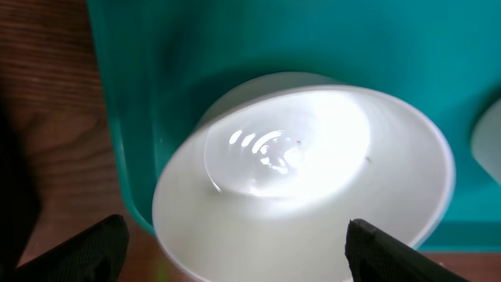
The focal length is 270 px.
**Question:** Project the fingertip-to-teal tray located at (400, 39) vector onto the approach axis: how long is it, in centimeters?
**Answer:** 5.6

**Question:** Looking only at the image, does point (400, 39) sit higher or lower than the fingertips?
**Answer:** higher

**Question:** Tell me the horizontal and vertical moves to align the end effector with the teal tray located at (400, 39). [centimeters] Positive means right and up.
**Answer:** 7.4, 5.8

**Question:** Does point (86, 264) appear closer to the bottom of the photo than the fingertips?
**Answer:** yes

